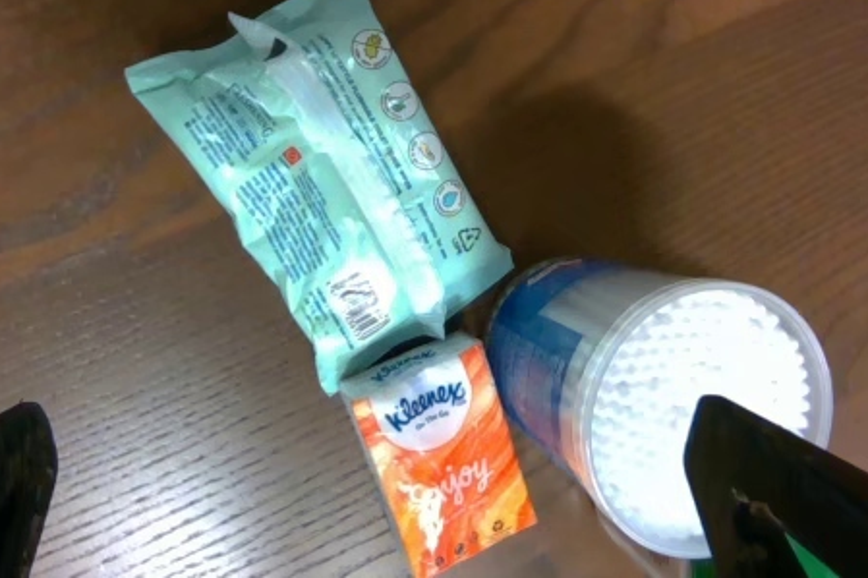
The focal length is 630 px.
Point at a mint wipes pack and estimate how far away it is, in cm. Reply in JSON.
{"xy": [318, 173], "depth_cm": 20.9}
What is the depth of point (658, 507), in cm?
17.7
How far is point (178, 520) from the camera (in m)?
0.231
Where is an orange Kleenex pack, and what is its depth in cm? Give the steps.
Location: (437, 443)
Opposite edges: (380, 480), (509, 429)
Apparent size = sqrt((509 - 380)^2 + (480 - 429)^2) = 139 px
Real size ≈ 5.1 cm
Distance = focal length * real size / apparent size = 630 * 5.1 / 139 = 23.1 cm
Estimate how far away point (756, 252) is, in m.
0.270
